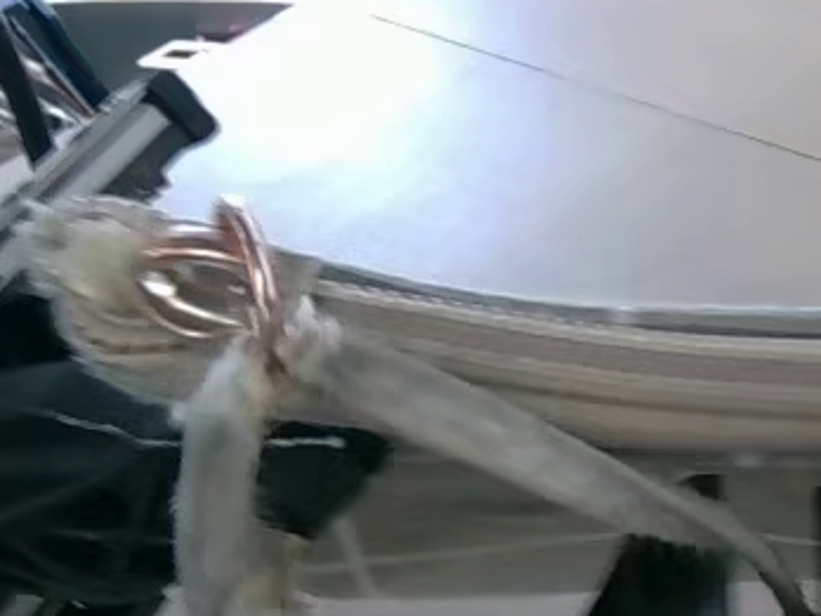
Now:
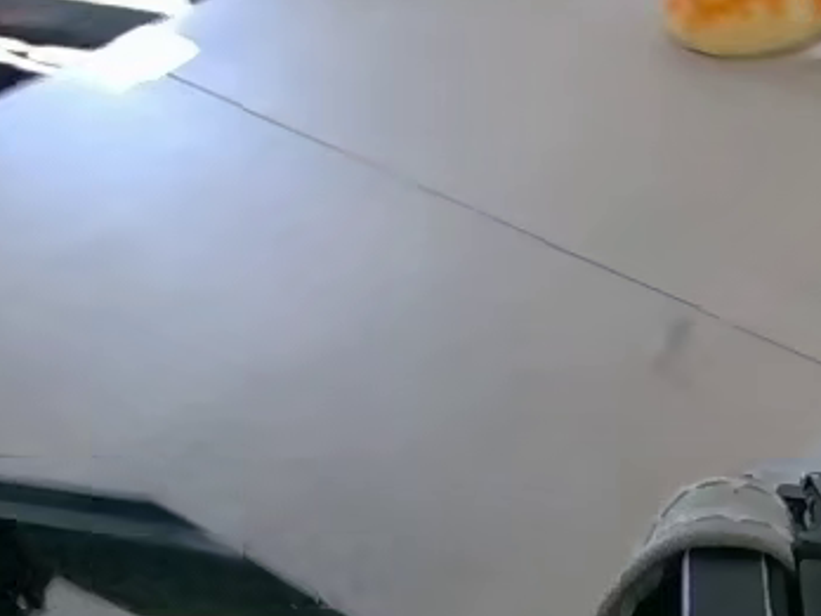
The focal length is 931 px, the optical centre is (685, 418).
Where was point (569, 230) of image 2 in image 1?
[803, 132]
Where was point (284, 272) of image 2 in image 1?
[490, 192]
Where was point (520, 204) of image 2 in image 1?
[744, 109]
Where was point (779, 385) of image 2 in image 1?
out of view
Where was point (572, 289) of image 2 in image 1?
[811, 192]
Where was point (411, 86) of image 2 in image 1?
[618, 6]
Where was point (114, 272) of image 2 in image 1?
[321, 201]
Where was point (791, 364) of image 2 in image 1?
out of view
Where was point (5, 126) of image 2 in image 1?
[225, 77]
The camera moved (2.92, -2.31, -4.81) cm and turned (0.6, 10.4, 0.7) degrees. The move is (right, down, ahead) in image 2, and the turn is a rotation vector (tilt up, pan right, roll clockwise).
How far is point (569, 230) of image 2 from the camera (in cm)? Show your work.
Match in image 1: (803, 132)
Lens distortion: small
Corrected for the turn = (803, 132) rotated by (-0.6, -10.4, -0.7) degrees = (630, 144)
Shift in y = 144 - 230 = -86 px
Pixels from centre = 144 - 418 = -274 px
Depth = (focal length · move down - pixels from centre · move ahead) / shift = (931 · (-2.31) - (-274) · (-4.81)) / (-86) = (-2150.61 - 1317.94) / (-86) = -3468.55 / (-86) = 40.3 cm
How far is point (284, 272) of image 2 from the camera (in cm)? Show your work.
Match in image 1: (490, 192)
Lens distortion: small
Corrected for the turn = (490, 192) rotated by (-0.6, -10.4, -0.7) degrees = (302, 193)
Shift in y = 193 - 272 = -79 px
Pixels from centre = 193 - 418 = -225 px
Depth = (focal length · move down - pixels from centre · move ahead) / shift = (931 · (-2.31) - (-225) · (-4.81)) / (-79) = (-2150.61 - 1082.25) / (-79) = -3232.86 / (-79) = 40.9 cm
